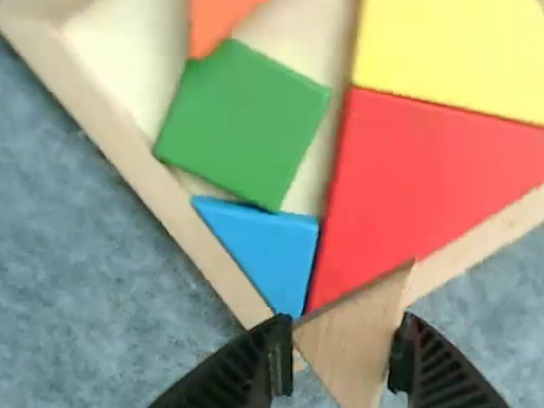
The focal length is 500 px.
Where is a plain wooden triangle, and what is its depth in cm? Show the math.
Position in the image: (345, 339)
Opposite edges: (294, 330), (389, 353)
Apparent size = sqrt((389 - 294)**2 + (353 - 330)**2) = 98 px
Real size ~ 2.2 cm
Distance from the camera = focal length * real size / apparent size = 500 * 2.2 / 98 = 11.2 cm
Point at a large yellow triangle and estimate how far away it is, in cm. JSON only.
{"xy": [459, 36], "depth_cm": 12.4}
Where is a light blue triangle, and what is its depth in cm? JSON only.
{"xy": [272, 246], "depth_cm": 13.6}
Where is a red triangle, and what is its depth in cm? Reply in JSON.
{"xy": [424, 168], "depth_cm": 13.2}
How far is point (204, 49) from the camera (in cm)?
11.7
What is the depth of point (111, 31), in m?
0.127
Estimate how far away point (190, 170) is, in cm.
12.8
